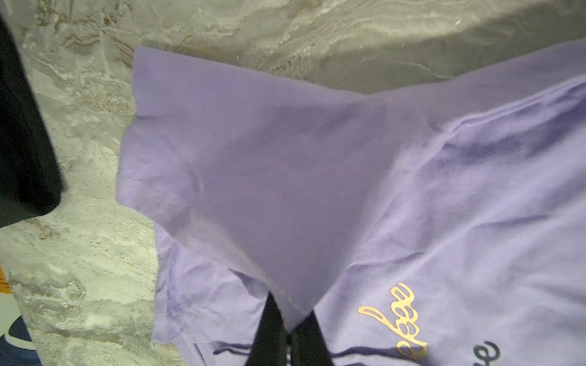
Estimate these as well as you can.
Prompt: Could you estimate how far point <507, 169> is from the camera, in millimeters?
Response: 123 millimeters.

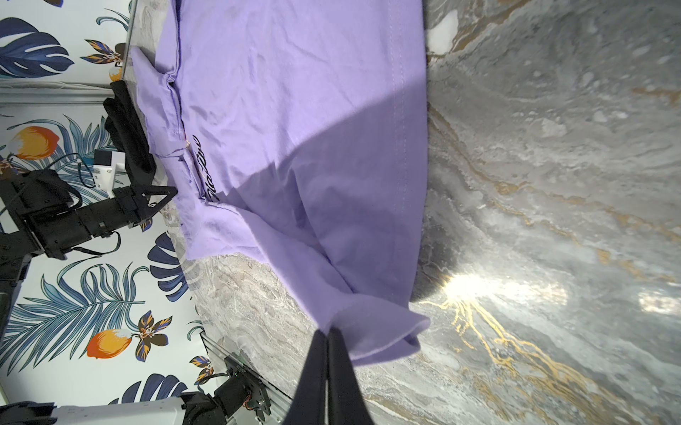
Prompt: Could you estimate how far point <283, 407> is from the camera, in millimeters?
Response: 461 millimeters.

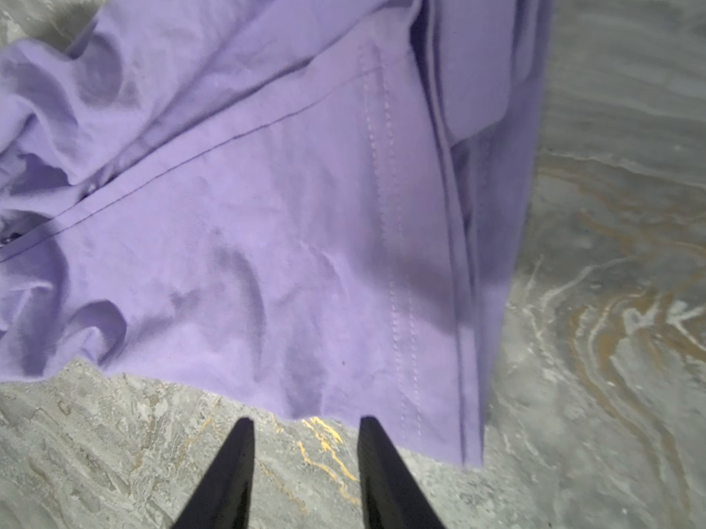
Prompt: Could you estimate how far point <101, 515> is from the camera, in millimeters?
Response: 245 millimeters.

